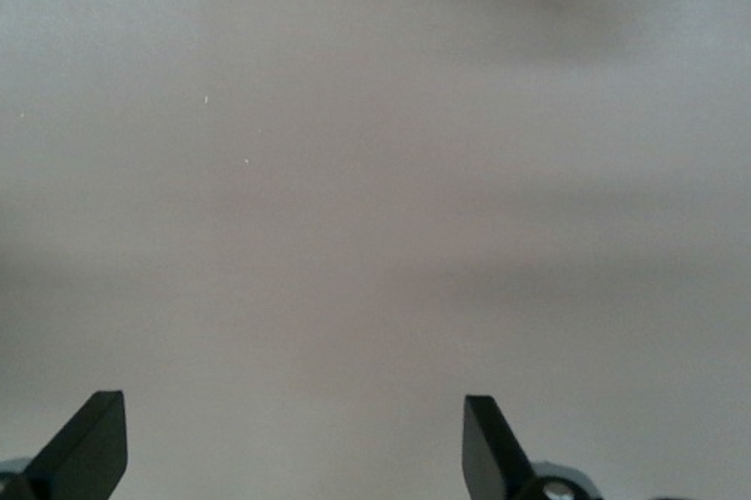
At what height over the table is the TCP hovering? I'd estimate 39.4 cm.
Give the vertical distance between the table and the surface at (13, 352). Its height is 0.0 cm.
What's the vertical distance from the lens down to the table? The camera is at 53.9 cm.
